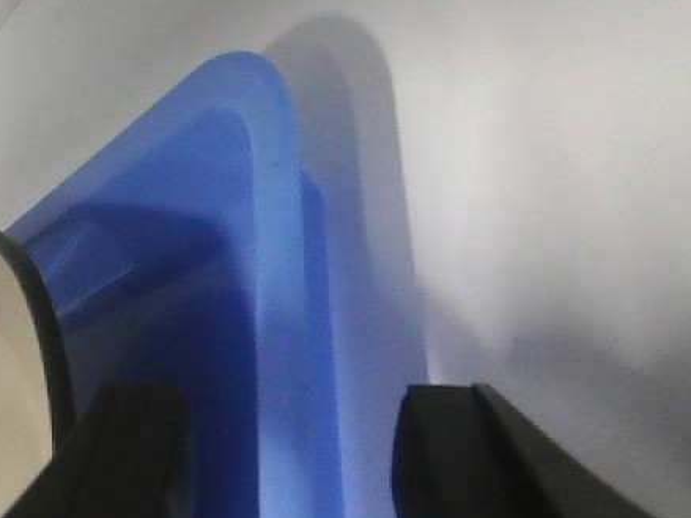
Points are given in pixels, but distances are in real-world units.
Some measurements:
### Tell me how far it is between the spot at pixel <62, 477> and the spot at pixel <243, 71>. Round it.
approximately 5 inches

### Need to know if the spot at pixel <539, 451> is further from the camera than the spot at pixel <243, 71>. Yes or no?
no

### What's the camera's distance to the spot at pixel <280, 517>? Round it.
approximately 6 inches

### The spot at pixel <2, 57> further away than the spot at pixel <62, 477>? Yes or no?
yes

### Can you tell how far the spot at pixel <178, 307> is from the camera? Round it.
approximately 10 inches

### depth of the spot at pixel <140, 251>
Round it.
approximately 10 inches

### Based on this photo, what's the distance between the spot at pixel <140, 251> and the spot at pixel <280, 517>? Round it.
approximately 5 inches

